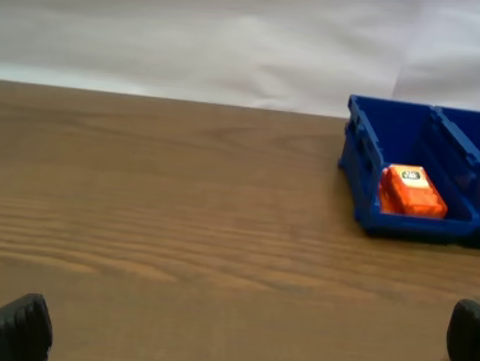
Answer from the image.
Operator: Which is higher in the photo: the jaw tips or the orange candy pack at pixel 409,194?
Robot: The orange candy pack at pixel 409,194.
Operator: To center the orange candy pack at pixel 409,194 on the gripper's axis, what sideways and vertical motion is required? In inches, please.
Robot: Right 5.4 inches, down 4.4 inches.
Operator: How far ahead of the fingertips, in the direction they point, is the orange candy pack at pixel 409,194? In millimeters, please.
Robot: 263 millimeters.
